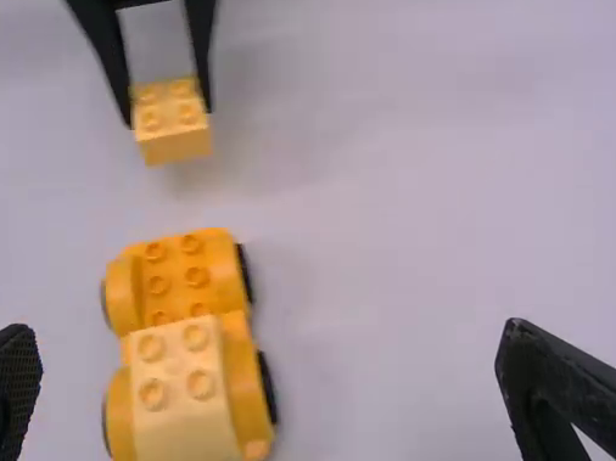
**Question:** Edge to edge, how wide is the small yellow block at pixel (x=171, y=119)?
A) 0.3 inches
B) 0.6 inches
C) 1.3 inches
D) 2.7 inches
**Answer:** C)

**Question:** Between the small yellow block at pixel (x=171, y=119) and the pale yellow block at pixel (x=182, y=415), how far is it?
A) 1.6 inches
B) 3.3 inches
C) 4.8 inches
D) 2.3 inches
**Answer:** C)

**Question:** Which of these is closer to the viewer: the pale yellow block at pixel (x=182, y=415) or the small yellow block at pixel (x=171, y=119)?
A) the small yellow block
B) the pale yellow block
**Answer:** B)

